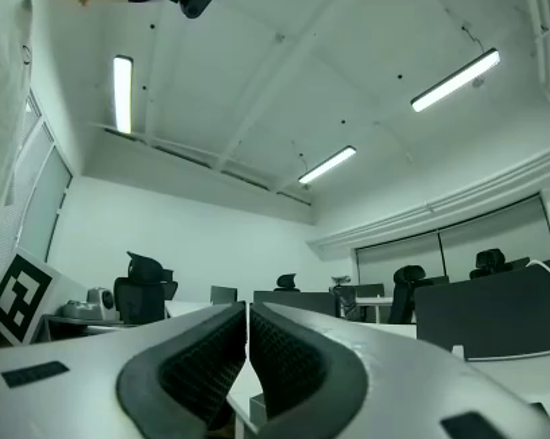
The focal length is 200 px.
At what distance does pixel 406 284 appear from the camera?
1.55 metres

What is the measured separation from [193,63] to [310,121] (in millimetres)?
1905

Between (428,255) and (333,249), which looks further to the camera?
(333,249)

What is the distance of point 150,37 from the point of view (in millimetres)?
1590

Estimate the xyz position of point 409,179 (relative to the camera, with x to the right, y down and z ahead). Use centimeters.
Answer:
(235.5, -64.0, 326.3)

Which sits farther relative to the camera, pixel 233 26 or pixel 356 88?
pixel 356 88

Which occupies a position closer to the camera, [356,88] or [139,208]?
[356,88]

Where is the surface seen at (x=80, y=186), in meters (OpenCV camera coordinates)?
(-2.956, -0.443, 2.247)

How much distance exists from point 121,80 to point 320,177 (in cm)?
382.6

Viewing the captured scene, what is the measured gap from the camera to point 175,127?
2.99 meters

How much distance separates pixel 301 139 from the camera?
332.6 cm

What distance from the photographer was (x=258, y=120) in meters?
2.94

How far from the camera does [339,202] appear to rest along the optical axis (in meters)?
4.51

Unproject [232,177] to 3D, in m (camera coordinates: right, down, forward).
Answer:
(-0.859, -0.866, 4.017)

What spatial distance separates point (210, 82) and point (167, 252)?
2.58 meters

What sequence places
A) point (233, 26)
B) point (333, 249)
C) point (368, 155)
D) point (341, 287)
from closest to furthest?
1. point (233, 26)
2. point (341, 287)
3. point (368, 155)
4. point (333, 249)

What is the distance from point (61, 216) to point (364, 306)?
5124mm

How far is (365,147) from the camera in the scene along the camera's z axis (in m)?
3.39

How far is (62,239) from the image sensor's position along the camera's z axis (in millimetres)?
1947

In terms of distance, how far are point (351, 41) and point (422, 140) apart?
222.3 centimetres

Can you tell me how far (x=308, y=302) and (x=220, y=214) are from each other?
2852mm

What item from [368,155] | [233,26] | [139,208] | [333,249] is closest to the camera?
[233,26]

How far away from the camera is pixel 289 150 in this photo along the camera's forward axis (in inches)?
141.04
